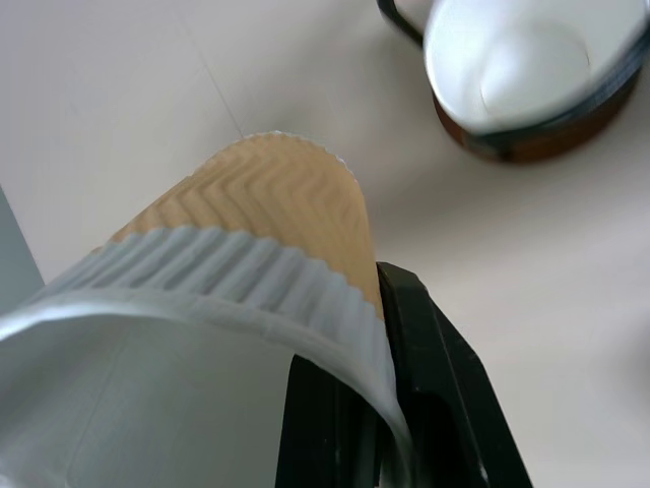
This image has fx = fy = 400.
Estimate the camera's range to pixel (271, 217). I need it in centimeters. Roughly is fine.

Approximately 7 centimeters

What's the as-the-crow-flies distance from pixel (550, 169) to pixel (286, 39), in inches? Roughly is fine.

Approximately 9 inches

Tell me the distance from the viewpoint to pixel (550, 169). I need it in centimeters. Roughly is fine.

Approximately 24 centimeters

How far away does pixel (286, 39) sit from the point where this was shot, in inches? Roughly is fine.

Approximately 12 inches

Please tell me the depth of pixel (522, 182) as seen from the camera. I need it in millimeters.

Approximately 248 millimeters

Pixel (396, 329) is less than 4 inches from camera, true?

Yes

